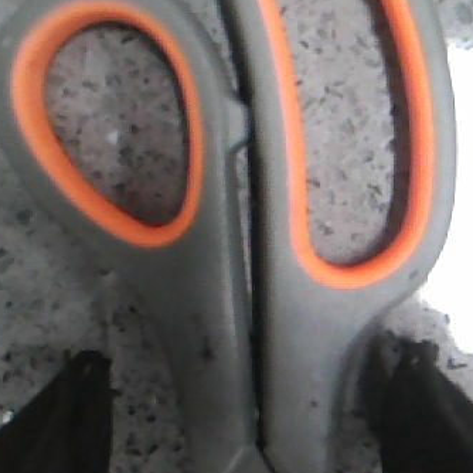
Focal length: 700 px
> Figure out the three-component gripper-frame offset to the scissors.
0.2 centimeters to the right, 1.1 centimeters down and 0.4 centimeters forward to reach the scissors.
